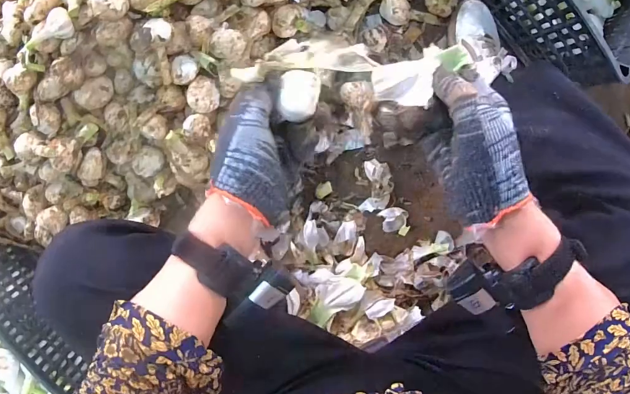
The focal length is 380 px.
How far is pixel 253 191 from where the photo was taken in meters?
0.28

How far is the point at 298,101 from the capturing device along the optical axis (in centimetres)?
30.8

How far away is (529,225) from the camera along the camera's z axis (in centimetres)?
23.1

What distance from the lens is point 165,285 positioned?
0.27 metres

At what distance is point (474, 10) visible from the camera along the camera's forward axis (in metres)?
0.54

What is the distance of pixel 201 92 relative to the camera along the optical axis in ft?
1.69

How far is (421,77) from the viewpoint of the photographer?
0.848 ft

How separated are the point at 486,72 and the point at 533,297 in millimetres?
388

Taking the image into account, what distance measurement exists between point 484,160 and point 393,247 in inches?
17.67

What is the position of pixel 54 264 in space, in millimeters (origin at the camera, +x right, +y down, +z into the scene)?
(-226, 61, 274)

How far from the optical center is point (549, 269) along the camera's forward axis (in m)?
0.23

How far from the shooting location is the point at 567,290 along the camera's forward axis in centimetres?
22.8

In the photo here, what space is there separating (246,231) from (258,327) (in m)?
0.14

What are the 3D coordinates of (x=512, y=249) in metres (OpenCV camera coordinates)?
(0.143, 0.036, 0.244)

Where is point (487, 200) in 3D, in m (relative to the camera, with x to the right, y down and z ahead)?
(0.116, 0.003, 0.236)
